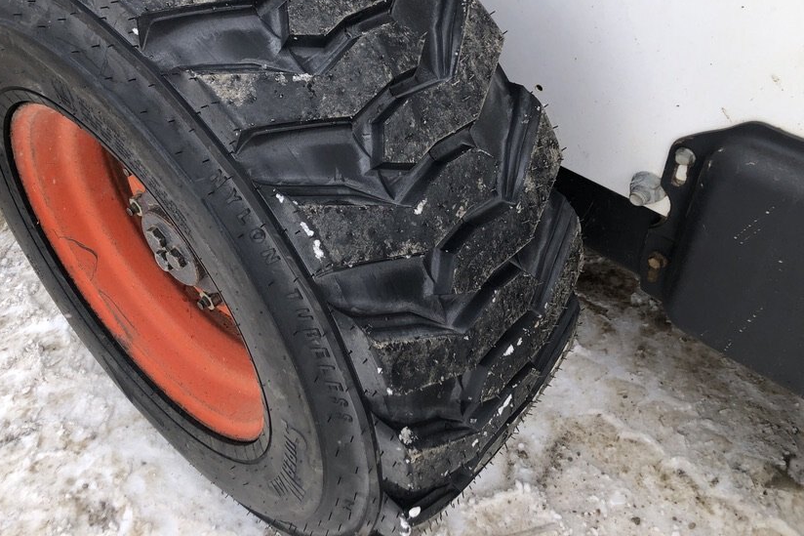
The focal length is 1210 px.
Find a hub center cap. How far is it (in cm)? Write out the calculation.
Location: (169, 245)
Endpoints: (141, 196), (193, 284)
Apparent span = √((193 - 141)² + (284 - 196)²) = 102 px
True span ≈ 14.6 cm
Depth = focal length · true span / apparent span = 1210 · 14.6 / 102 = 173.2 cm
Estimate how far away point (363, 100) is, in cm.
140.4
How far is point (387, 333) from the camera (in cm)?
141.9
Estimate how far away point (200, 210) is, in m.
1.423
